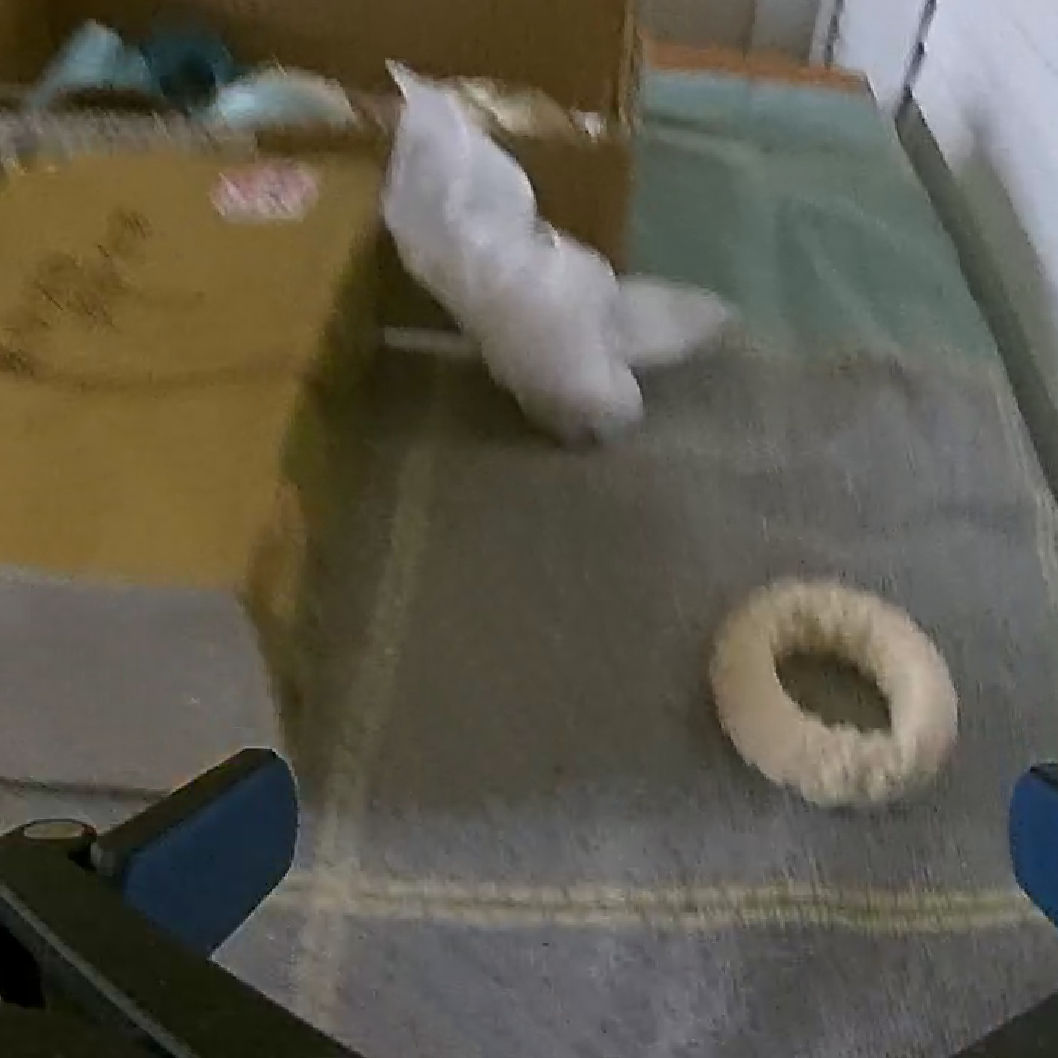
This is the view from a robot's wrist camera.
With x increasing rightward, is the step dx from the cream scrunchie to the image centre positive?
no

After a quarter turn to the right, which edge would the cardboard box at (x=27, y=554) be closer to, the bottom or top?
top

